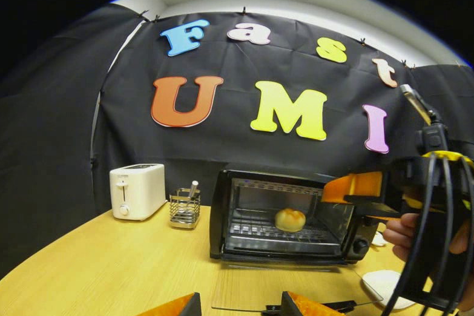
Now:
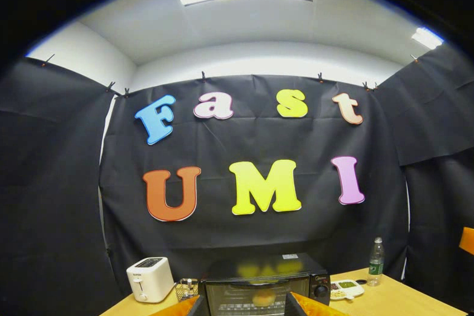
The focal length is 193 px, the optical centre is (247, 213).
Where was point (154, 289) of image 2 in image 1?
[140, 199]
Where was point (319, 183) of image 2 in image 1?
[347, 123]
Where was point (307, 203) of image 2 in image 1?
[332, 137]
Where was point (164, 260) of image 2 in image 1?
[159, 166]
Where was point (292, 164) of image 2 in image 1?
[323, 97]
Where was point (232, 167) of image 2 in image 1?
[258, 84]
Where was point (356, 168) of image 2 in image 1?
[385, 121]
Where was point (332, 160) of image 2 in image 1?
[364, 106]
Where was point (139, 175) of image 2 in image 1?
[150, 82]
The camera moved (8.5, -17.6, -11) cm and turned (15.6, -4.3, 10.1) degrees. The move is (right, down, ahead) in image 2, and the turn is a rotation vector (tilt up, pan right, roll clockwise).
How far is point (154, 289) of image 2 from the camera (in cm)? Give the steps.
Match in image 1: (140, 199)
Lens distortion: too large to triangulate
Depth by eye: about 57.2 cm
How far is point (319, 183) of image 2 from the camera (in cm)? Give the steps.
Match in image 1: (347, 123)
Lens distortion: too large to triangulate
Depth by eye: about 89.1 cm
